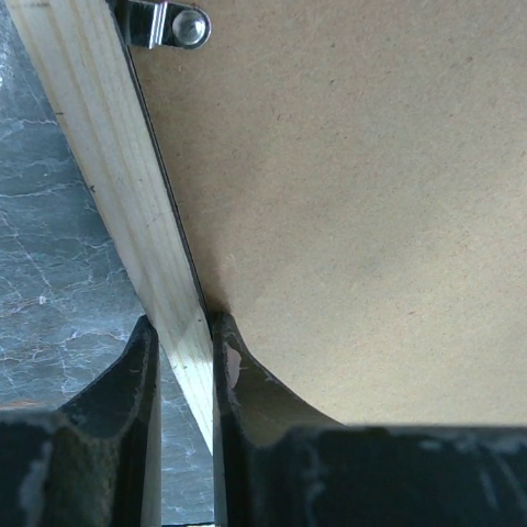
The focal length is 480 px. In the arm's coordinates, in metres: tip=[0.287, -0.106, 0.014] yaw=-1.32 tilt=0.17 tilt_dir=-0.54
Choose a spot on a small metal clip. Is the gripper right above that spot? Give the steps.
Small metal clip: pixel (166, 22)
Going straight down, the gripper lands at: (186, 306)
Offset right in the picture ≈ -0.003 m
Offset up in the picture ≈ 0.089 m
Picture right, in the arm's axes = (cos(yaw), sin(yaw)) = (cos(-1.32), sin(-1.32)) = (0.248, -0.969)
Picture up, in the arm's axes = (-sin(yaw), cos(yaw)) = (0.969, 0.248)
Move = offset right · picture right + offset up · picture up = -0.003 · (0.248, -0.969) + 0.089 · (0.969, 0.248) = (0.085, 0.025) m
New position = tip + move = (0.287, -0.106) + (0.085, 0.025) = (0.372, -0.081) m
Length of the move = √(0.085² + 0.025²) = 0.089 m
Lined up (within 0.02 m)? 0.089 ≥ 0.02, so no
